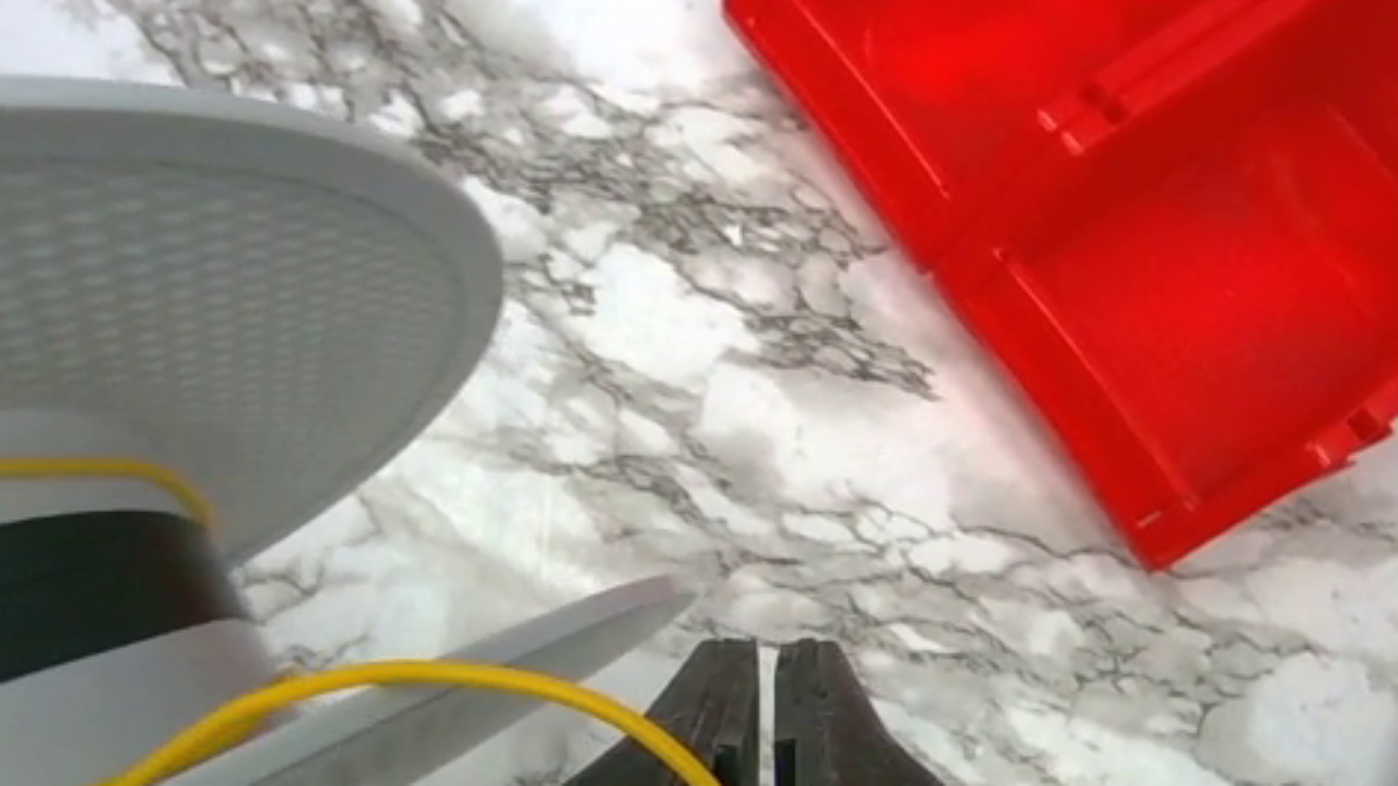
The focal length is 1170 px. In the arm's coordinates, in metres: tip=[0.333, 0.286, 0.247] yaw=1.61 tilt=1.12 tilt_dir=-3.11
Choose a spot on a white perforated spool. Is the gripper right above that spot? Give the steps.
White perforated spool: at (240, 282)
Where the gripper would land: (798, 755)
Gap right in the image: about -0.067 m
Gap up in the image: about 0.050 m
Image right, in the arm's axes = (cos(yaw), sin(yaw)) = (cos(1.61), sin(1.61)) = (-0.039, 0.999)
Image up, in the arm's axes = (-sin(yaw), cos(yaw)) = (-0.999, -0.039)
Move = gap right * image right + gap up * image up = -0.067 * (-0.039, 0.999) + 0.050 * (-0.999, -0.039) = (-0.047, -0.069) m
Target = tip + move = (0.333, 0.286) + (-0.047, -0.069) = (0.286, 0.217) m
Length of the move = sqrt((-0.047)^2 + (-0.069)^2) = 0.083 m
Lined up (within 0.02 m)? 0.083 >= 0.02, so no
